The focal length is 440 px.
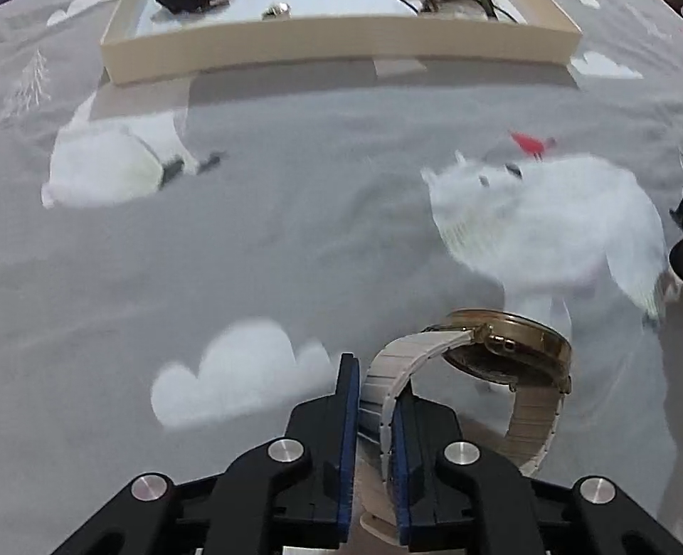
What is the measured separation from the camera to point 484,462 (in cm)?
7.3

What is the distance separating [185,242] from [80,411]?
0.09 metres

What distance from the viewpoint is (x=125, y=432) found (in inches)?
5.88

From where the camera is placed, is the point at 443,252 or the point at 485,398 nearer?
the point at 485,398

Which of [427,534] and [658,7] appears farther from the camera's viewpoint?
[658,7]

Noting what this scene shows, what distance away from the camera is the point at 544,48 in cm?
26.0

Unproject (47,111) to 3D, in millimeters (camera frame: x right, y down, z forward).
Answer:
(-197, -106, 228)

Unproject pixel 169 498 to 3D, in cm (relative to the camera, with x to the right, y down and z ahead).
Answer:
(-3.0, 3.8, 6.6)

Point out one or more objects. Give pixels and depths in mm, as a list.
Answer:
- watch (486, 376): 139 mm
- tray (337, 45): 245 mm

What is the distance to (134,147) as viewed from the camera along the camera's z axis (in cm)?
21.4

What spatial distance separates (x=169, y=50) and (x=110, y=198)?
9.9 centimetres

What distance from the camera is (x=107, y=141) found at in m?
0.22

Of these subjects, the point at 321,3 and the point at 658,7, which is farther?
the point at 658,7

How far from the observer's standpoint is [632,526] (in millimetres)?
51

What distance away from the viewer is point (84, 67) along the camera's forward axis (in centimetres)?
24.9

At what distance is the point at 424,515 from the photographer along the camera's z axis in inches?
2.56

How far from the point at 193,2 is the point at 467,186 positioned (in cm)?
24.4
